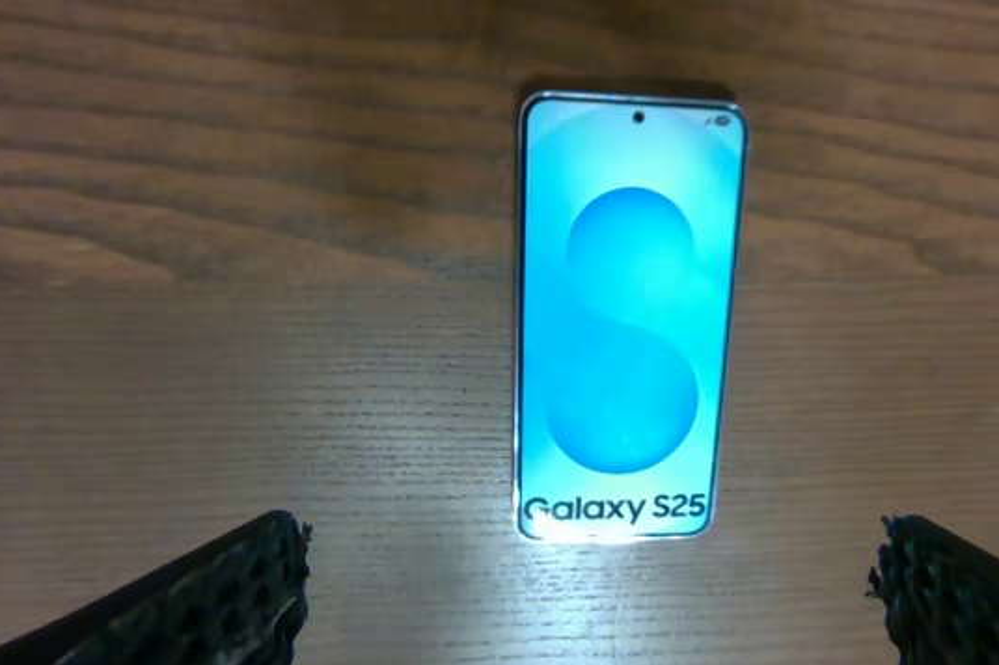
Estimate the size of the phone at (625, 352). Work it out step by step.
Actual span ~ 14.7 cm
Endpoints: (618, 541), (635, 95)
Span in the image = sqrt((635 - 618)**2 + (541 - 95)**2) = 446 px
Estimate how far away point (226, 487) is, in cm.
19.5
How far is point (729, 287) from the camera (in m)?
0.196
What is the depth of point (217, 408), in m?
0.189
